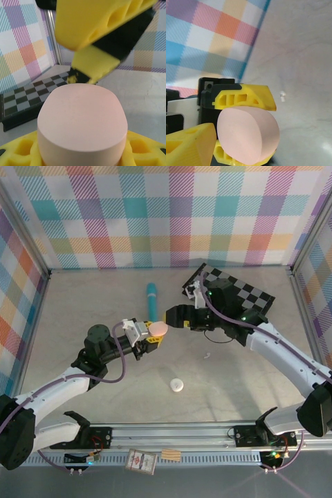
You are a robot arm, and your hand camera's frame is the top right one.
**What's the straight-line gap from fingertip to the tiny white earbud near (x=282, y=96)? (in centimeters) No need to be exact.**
Around 38 cm

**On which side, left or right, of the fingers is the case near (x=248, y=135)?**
Left

